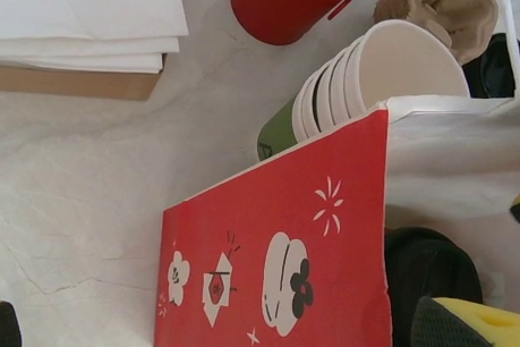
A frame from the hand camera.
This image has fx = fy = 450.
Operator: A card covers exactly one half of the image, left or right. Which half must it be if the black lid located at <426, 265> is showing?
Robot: Left
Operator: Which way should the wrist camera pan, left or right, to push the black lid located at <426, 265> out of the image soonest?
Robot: Left
